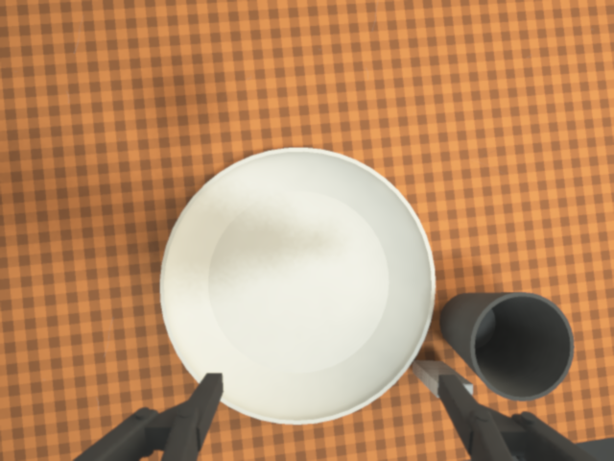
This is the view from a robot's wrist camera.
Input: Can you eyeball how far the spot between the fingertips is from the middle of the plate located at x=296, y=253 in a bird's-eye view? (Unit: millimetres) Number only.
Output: 23
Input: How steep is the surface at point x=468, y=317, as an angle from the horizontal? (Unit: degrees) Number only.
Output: 81
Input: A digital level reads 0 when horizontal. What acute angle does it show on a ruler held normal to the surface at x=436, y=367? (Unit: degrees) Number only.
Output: 0
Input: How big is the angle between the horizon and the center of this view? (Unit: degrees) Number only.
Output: 86
